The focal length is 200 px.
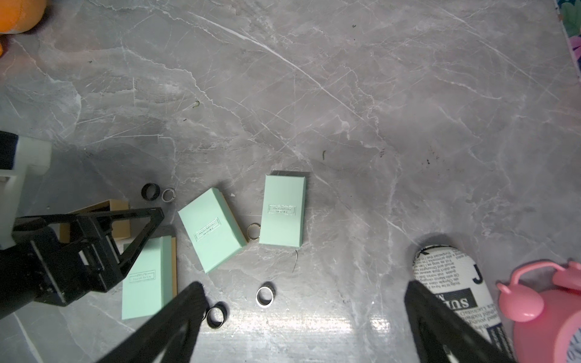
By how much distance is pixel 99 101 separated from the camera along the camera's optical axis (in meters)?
0.341

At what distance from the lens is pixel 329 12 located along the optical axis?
0.314 metres

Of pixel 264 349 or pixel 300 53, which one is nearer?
pixel 264 349

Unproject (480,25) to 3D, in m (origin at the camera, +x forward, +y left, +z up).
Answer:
(0.280, -0.249, 0.195)

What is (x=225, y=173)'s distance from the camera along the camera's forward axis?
0.287m

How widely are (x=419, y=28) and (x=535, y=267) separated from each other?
0.308m

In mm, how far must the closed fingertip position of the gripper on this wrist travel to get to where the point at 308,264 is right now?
162

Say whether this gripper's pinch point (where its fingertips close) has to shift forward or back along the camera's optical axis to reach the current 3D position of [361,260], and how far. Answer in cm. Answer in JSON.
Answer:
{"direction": "forward", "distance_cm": 14.7}

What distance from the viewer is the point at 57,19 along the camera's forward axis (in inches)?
15.46

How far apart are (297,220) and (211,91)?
0.228 metres

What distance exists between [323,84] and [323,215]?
17.1 centimetres

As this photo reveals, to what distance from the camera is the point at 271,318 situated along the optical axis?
24.3 centimetres

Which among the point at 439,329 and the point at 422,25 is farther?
the point at 422,25

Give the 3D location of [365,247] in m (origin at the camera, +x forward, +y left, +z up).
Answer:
(0.245, -0.079, -0.078)

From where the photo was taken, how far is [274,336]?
0.785 feet

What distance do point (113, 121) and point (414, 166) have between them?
0.455 meters

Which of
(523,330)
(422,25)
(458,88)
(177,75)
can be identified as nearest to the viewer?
(523,330)

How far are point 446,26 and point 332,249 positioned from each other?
0.326 meters

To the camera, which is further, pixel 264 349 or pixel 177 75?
pixel 177 75

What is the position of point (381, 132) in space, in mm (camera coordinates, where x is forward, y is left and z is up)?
(269, -108, 55)

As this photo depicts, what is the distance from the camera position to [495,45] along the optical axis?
272 millimetres

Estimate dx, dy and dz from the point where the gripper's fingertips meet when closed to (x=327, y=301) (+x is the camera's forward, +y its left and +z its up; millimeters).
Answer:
(144, -33, -84)

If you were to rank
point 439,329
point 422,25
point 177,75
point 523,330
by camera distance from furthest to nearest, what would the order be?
point 177,75 > point 422,25 > point 523,330 > point 439,329

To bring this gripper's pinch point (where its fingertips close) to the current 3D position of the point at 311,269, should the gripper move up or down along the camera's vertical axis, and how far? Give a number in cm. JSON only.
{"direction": "down", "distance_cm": 5.4}

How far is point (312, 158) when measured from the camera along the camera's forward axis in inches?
10.80

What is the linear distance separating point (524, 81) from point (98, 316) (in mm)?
623

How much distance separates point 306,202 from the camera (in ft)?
0.866
